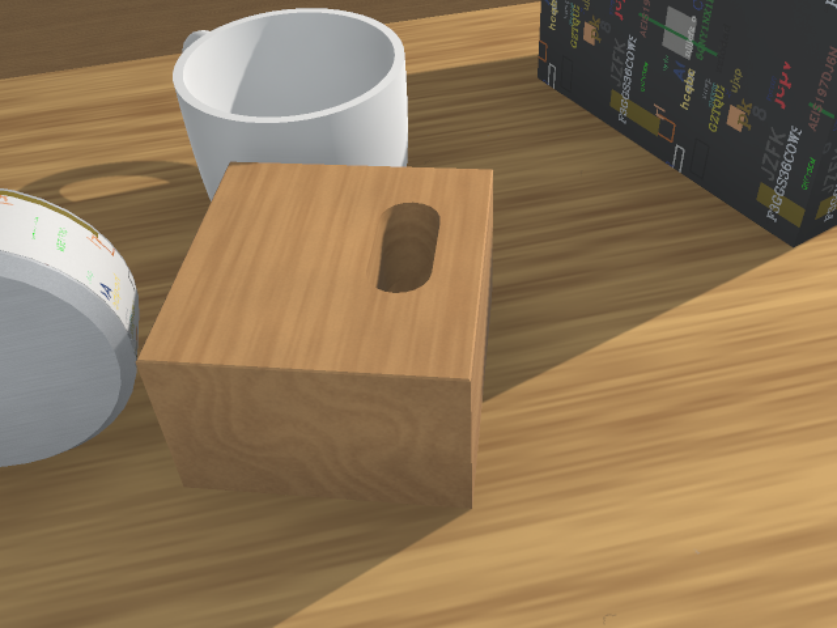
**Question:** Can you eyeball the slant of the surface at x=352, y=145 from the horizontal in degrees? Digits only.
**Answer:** 89

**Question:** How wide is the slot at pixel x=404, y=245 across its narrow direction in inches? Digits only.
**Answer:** 0.7

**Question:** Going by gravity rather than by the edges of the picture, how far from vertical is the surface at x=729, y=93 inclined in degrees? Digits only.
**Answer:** 0

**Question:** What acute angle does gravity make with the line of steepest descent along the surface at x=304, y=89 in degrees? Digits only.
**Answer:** 3

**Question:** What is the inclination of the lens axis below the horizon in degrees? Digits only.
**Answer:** 44

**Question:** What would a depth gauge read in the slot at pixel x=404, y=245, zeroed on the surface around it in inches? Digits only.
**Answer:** 1.2

